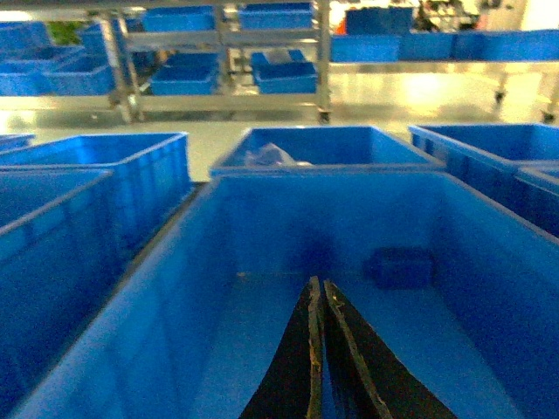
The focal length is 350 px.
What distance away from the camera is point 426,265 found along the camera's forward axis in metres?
0.472

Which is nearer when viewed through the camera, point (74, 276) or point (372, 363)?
point (372, 363)

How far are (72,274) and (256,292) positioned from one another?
0.230 m

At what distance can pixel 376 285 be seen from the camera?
1.641 ft

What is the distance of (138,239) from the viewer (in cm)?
64.8

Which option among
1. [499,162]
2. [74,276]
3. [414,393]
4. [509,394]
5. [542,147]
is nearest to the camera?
[414,393]

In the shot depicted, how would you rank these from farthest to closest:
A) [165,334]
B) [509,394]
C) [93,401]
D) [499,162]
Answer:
[499,162] → [509,394] → [165,334] → [93,401]

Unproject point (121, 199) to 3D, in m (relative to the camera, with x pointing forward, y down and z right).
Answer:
(0.588, -0.032, -0.275)

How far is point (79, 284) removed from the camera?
1.443ft

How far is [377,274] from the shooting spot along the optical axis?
1.618 feet

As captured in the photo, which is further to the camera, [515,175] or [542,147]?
[542,147]

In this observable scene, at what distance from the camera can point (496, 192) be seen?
53.6 centimetres

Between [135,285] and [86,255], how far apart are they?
0.287 meters

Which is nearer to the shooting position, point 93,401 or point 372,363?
point 372,363

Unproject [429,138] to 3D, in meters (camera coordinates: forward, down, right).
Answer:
(0.794, -0.181, 0.321)

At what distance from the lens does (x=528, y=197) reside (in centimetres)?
46.1

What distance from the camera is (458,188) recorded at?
419 millimetres

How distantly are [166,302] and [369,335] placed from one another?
0.218m

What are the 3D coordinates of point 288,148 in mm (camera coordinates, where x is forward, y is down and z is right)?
(943, -186, 4)

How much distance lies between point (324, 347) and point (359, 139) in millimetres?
889

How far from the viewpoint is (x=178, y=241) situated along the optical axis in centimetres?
29.5

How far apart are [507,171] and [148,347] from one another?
1.686ft
